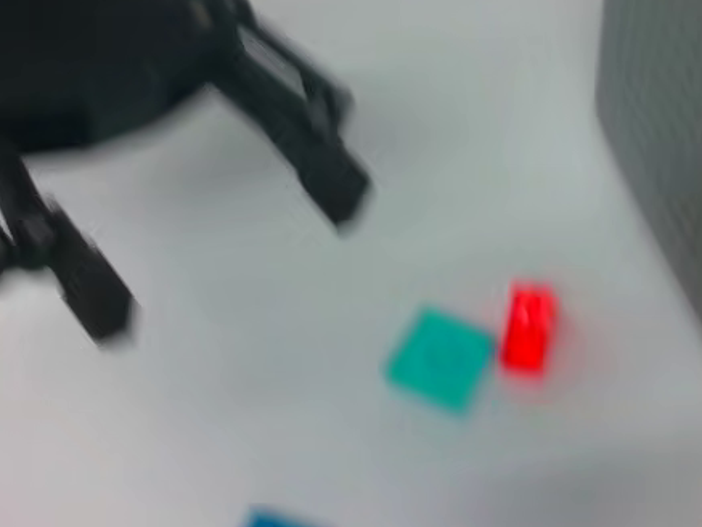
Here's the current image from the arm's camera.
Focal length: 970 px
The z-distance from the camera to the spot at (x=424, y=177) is 39.8 cm.
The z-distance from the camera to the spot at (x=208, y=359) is 35.7 cm.
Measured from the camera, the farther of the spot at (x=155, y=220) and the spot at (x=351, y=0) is the spot at (x=351, y=0).
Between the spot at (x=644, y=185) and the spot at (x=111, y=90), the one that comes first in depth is the spot at (x=111, y=90).
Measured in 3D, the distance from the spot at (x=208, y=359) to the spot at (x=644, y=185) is 17.1 cm.
